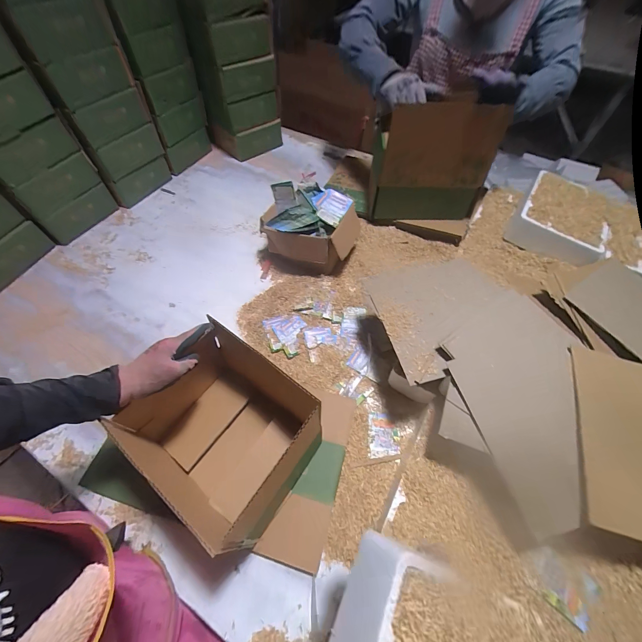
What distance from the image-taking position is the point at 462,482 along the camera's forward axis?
18.06 inches

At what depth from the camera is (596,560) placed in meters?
0.402

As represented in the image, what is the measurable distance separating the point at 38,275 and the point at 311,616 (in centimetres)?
99.3

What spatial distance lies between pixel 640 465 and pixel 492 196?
2.399 feet

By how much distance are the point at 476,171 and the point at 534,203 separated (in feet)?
0.518

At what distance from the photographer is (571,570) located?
0.397 meters

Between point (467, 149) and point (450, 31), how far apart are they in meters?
0.371

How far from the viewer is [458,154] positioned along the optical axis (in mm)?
677

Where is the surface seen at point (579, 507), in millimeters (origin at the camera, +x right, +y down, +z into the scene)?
(322, 232, 370)

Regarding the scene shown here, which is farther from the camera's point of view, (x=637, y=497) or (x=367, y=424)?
(x=367, y=424)

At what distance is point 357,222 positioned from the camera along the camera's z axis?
0.801 metres

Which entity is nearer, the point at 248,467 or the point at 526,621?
the point at 526,621

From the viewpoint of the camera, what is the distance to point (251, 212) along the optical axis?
0.903 m

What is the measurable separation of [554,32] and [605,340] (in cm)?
77.5

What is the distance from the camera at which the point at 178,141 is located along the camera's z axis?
97.2 centimetres

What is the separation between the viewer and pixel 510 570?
0.395 m

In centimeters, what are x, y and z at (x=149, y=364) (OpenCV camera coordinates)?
(-23.4, 5.9, 40.6)

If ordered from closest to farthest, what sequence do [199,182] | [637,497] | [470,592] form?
[470,592] < [637,497] < [199,182]

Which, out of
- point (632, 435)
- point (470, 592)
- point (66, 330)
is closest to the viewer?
point (470, 592)

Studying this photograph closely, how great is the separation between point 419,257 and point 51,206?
99.1cm

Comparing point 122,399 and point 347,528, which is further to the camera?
point 347,528

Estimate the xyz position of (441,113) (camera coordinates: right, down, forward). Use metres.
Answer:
(0.246, -0.424, 0.608)

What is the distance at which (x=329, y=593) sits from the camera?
447 millimetres
